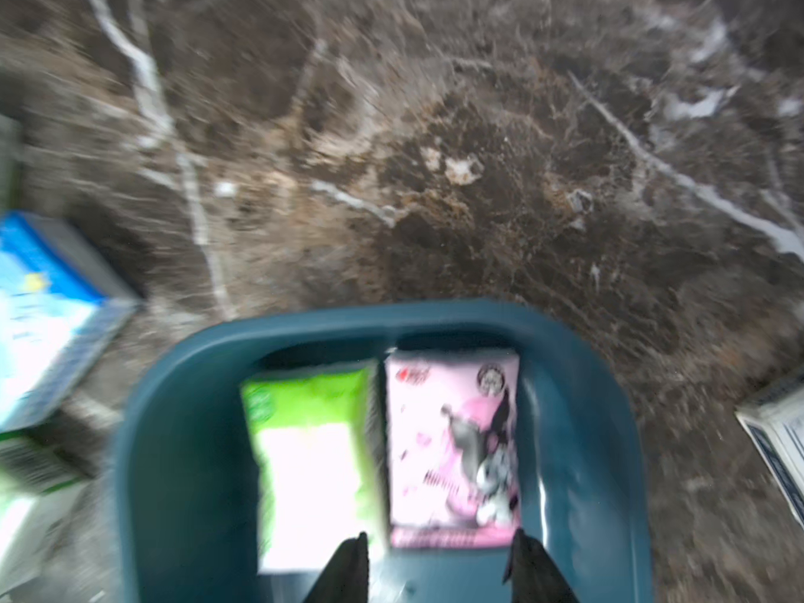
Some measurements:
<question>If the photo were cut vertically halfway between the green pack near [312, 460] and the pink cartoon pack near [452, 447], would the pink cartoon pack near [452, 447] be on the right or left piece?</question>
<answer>right</answer>
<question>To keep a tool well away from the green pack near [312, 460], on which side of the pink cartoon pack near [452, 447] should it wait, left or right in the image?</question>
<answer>right</answer>
